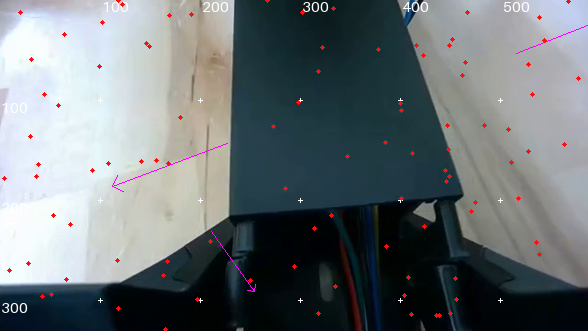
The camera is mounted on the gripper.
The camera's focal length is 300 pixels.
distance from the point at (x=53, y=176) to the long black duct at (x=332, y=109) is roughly 0.13 metres
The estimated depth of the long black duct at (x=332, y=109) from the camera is 0.08 metres.
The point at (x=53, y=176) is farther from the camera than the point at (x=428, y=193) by 0.06 metres.
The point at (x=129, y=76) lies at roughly 0.16 metres from the camera.
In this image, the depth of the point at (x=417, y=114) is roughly 0.08 metres.
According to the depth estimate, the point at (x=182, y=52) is 0.17 metres from the camera.
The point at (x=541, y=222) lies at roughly 0.11 metres from the camera.
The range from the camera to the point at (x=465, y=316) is 0.07 metres.
